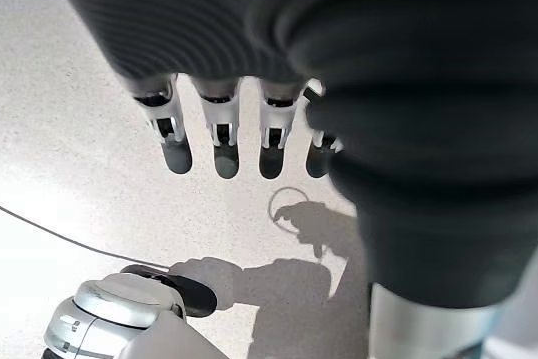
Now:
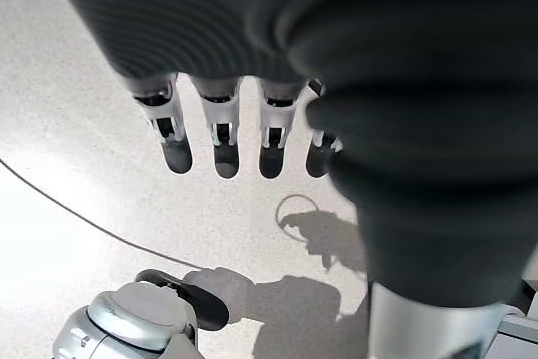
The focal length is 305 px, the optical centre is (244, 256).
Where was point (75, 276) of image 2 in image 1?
[57, 282]
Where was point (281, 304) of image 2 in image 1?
[267, 283]
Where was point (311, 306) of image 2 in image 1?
[296, 280]
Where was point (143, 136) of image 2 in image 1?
[106, 134]
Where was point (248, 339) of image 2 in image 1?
[240, 321]
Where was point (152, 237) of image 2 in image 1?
[129, 233]
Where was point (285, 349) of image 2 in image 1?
[277, 325]
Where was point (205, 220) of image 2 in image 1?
[180, 210]
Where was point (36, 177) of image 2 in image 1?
[3, 188]
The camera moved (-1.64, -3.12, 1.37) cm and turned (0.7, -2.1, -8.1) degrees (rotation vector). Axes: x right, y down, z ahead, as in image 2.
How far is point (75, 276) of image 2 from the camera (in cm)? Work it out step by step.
Same point in image 1: (57, 282)
Lens distortion: small
With the camera's turn undone = (57, 282) rotated by (-0.7, 2.1, 8.1) degrees = (70, 260)
Shift in y = 260 − 276 = -16 px
Pixels from centre = 260 − 256 = 4 px
Depth = (focal length × move down − pixels from centre × move ahead) ÷ shift = (305 × (-3.12) − 4 × 1.37) ÷ (-16) = (-951.6 − 5.48) ÷ (-16) = -957.08 ÷ (-16) = 59.8 cm
